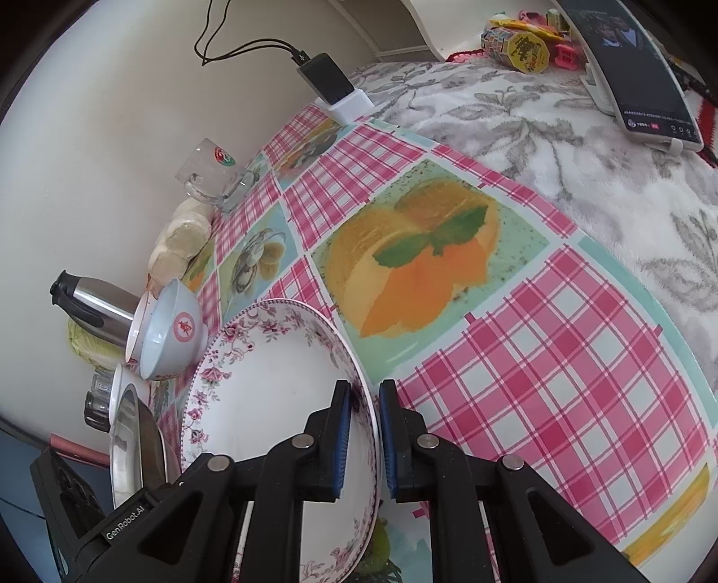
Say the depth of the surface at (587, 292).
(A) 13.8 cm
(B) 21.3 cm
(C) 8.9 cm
(C)
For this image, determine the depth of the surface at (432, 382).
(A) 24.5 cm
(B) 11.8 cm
(B)
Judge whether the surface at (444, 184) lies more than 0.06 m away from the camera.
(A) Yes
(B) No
(A)
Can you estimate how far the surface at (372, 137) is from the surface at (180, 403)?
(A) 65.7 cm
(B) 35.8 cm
(B)
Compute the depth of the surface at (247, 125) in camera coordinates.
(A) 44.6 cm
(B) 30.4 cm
(A)
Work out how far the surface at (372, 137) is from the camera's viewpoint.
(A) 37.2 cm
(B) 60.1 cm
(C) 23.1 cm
(C)
